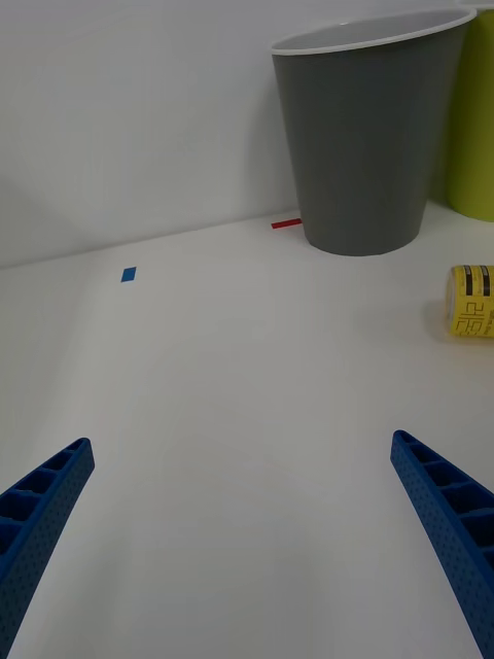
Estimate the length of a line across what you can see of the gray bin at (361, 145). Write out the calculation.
Real size ≈ 27.4 cm
Opposite edges: (372, 18), (408, 242)
Apparent size = √((408 − 372)² + (242 − 18)²) = 227 px
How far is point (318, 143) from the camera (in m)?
0.432
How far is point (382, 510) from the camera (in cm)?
26.4
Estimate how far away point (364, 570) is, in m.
0.237
